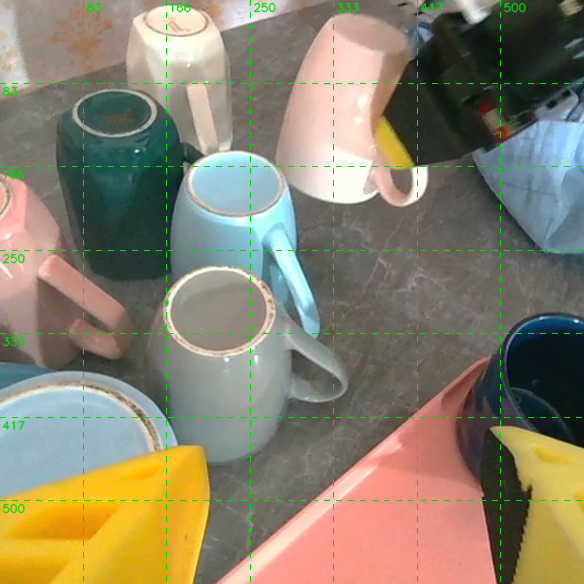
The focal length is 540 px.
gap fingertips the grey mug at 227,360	153 mm
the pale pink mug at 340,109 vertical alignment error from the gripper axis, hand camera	Up 12 mm
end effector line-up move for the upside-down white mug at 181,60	Left 117 mm, up 33 mm
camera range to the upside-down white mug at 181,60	383 mm
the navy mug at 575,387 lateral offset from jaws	Right 142 mm
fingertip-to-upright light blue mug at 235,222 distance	211 mm
